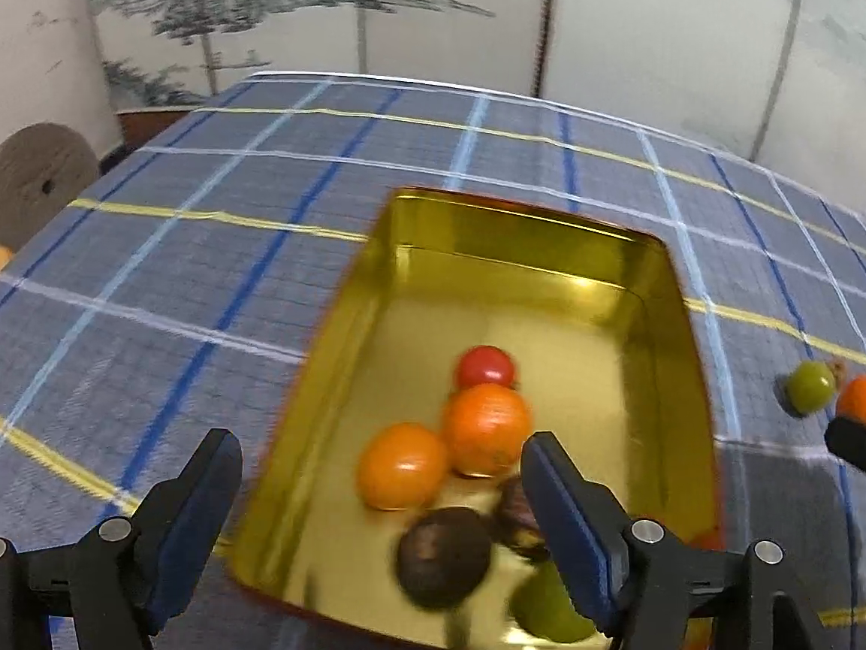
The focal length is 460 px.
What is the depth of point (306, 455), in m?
0.203
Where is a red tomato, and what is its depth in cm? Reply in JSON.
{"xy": [484, 368], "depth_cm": 20.9}
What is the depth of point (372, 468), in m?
0.174
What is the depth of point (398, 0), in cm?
89.2
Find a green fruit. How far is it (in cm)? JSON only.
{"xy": [550, 609], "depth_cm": 13.1}
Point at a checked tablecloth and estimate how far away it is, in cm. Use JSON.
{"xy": [137, 285], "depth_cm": 29.2}
